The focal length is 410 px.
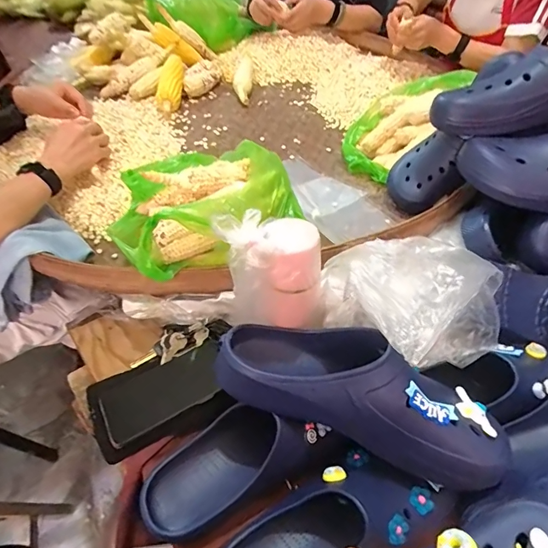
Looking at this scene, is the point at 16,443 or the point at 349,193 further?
the point at 16,443

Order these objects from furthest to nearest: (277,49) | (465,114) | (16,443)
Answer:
1. (277,49)
2. (16,443)
3. (465,114)

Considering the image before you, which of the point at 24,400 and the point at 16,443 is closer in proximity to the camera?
the point at 16,443

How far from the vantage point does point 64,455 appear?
119.7cm

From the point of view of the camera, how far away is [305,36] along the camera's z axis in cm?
131.6

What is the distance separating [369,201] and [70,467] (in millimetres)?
1129

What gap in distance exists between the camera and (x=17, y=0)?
1.900 meters

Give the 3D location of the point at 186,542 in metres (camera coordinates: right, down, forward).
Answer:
(-0.096, 0.293, 0.439)

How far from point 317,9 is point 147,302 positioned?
1202 millimetres

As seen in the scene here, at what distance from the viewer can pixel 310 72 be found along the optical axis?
121.8cm

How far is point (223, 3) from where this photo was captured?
126.5 centimetres

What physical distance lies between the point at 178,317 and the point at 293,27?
1124 mm

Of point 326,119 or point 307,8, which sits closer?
point 326,119

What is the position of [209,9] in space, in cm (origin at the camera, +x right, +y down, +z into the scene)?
(-19.8, -80.7, 124.9)

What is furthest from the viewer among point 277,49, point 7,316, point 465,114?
point 277,49

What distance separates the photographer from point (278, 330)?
477mm

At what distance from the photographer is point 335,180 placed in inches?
34.64

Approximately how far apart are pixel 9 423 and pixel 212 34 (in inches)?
55.42

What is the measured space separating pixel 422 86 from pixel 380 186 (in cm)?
31.4

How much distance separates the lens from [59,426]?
124.9 cm

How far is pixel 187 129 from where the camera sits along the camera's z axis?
1014 millimetres

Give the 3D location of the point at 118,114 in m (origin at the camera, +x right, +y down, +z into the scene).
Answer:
(-0.390, -0.400, 1.021)

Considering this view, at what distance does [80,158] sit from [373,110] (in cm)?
65.1
